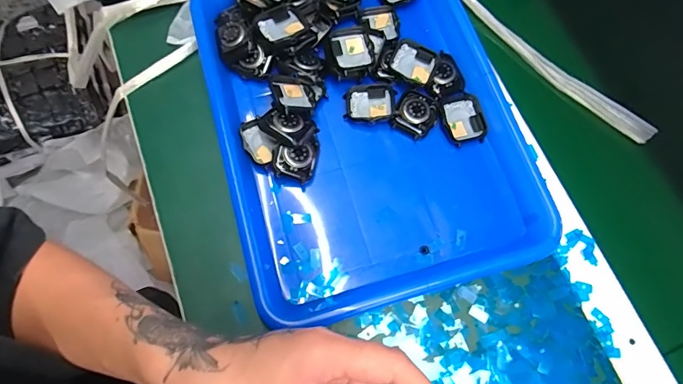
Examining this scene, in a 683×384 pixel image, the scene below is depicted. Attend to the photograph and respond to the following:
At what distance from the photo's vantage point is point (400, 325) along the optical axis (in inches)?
12.81

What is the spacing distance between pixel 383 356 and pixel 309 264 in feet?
0.45

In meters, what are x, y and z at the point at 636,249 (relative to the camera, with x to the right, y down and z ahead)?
(0.346, 0.067, 0.482)

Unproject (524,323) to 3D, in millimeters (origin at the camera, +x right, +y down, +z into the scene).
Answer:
(147, 105, 330)

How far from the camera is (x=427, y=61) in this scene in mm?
384

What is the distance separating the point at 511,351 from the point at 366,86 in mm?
255

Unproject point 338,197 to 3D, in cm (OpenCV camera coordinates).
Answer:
(-0.2, 0.5, 35.6)

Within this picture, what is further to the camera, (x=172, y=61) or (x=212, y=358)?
(x=172, y=61)

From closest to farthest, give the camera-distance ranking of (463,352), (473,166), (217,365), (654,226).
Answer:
(217,365) → (463,352) → (473,166) → (654,226)

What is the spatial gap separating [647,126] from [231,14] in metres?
0.41

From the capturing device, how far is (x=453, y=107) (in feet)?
1.24

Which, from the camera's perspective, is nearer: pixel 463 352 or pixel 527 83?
pixel 463 352

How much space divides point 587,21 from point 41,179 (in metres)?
2.56

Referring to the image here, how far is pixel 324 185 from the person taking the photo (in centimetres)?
36.0

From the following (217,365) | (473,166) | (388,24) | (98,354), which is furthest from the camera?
(388,24)

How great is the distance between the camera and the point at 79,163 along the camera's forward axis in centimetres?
101.5

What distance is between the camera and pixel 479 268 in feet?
1.04

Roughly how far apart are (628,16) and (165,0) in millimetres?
2511

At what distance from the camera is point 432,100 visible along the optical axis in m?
0.38

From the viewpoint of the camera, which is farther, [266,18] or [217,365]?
[266,18]

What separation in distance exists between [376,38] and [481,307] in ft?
0.83

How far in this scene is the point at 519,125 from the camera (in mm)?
387

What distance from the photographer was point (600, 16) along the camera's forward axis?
2.18m
